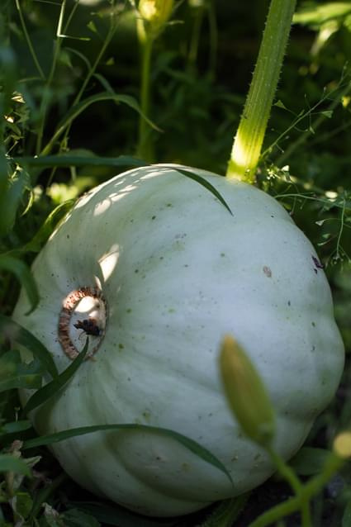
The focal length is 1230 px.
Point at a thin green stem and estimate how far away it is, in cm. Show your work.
Location: (92, 71)
Endpoints: (47, 150), (113, 18)
Span in pixels = sqrt((113 - 47)^2 + (150 - 18)^2) = 148 px
Real span ≈ 11.5 cm
Distance = focal length * real span / span in pixels = 1230 * 11.5 / 148 = 95.6 cm
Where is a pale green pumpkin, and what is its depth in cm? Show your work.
Location: (180, 334)
Endpoints: (163, 515), (197, 170)
Span in pixels = sqrt((197 - 163)^2 + (515 - 170)^2) = 347 px
Real span ≈ 23.9 cm
Distance = focal length * real span / span in pixels = 1230 * 23.9 / 347 = 84.7 cm
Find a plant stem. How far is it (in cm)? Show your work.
Location: (145, 101)
Endpoints: (144, 159), (145, 38)
Span in pixels = sqrt((145 - 144)^2 + (159 - 38)^2) = 121 px
Real span ≈ 10.8 cm
Distance = focal length * real span / span in pixels = 1230 * 10.8 / 121 = 109.8 cm
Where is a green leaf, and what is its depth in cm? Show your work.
Location: (130, 427)
Endpoints: (24, 442), (222, 463)
Span in pixels = sqrt((222 - 24)^2 + (463 - 442)^2) = 199 px
Real span ≈ 13.0 cm
Distance = focal length * real span / span in pixels = 1230 * 13.0 / 199 = 80.4 cm
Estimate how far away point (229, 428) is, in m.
0.828
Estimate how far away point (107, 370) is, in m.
0.855
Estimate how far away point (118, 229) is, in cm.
87.8
